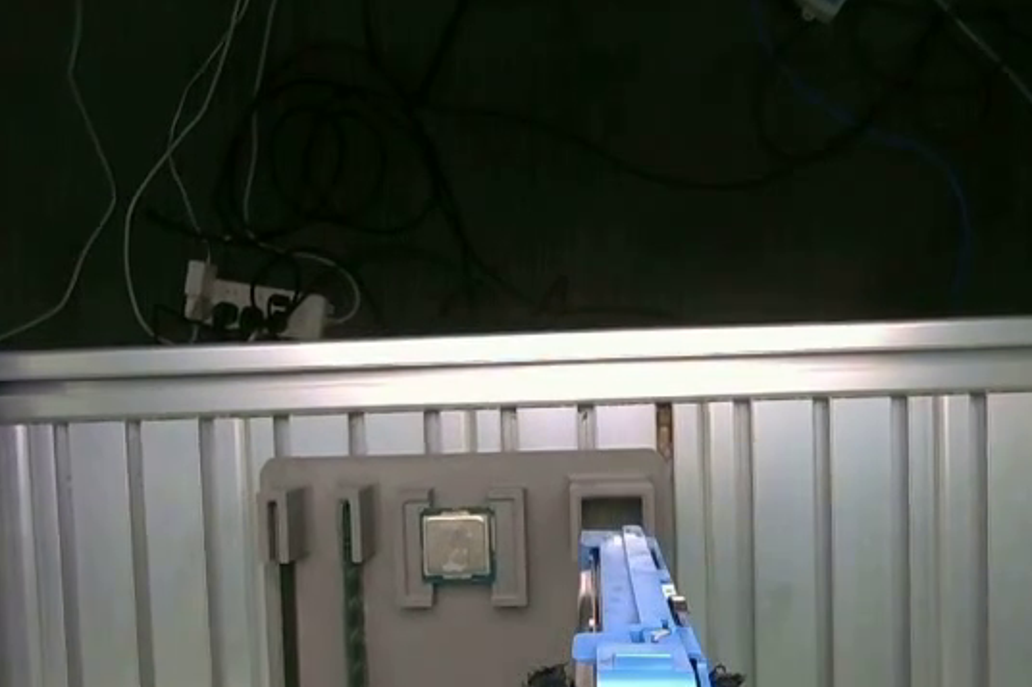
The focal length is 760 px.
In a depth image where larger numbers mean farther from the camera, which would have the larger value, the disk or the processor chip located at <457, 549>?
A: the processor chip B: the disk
A
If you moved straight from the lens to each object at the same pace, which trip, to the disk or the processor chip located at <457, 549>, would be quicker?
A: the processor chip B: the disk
B
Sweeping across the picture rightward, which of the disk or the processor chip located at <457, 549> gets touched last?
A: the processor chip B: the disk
B
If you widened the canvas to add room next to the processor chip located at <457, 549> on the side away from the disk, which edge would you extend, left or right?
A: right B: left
B
